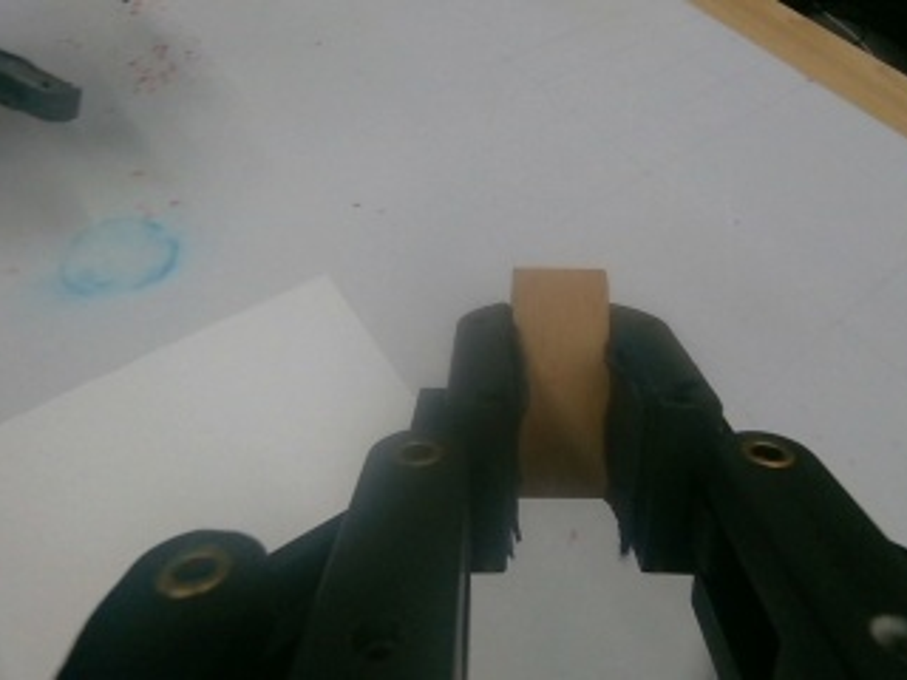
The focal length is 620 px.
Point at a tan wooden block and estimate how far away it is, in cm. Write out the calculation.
Location: (559, 324)
Opposite edges: (561, 270), (561, 497)
Size in the image = 497 - 270 = 227 px
Actual size ≈ 3.9 cm
Distance from the camera = focal length × actual size / size in the image = 620 × 3.9 / 227 = 10.7 cm
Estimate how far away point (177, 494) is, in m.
0.212
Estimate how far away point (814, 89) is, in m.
0.373
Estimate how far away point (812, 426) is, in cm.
24.5
